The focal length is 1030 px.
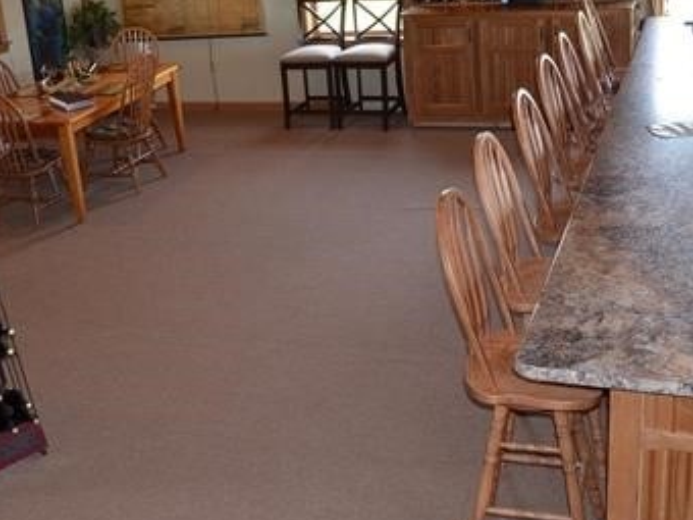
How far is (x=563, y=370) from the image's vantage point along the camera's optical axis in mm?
2244

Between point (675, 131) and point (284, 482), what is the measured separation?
1.91 metres

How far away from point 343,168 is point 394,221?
122 centimetres

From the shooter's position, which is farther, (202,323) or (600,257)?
(202,323)

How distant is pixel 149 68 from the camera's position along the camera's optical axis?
6.91 meters

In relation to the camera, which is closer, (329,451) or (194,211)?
(329,451)

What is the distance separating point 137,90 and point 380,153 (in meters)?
1.78

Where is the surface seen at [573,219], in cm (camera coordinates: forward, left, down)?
(304, -67, -12)

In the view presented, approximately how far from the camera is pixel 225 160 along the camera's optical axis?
7560 mm

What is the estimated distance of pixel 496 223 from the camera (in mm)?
3296

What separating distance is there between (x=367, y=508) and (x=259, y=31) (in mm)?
5852

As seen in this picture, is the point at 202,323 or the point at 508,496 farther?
the point at 202,323

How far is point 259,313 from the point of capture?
4.99 meters

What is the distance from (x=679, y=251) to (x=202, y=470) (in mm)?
1893

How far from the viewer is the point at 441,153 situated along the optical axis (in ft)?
23.7

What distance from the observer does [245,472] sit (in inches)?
147

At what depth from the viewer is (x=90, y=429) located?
161 inches

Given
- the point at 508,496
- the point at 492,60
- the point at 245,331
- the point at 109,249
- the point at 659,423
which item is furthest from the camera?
the point at 492,60

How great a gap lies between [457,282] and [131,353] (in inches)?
90.2

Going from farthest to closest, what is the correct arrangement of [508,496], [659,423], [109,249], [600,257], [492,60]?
[492,60], [109,249], [508,496], [600,257], [659,423]

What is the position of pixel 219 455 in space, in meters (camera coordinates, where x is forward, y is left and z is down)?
(3.83, 0.47, 0.72)

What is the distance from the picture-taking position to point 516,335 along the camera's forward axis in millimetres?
3189

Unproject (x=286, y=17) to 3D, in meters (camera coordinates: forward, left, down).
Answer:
(8.48, 0.50, -2.03)
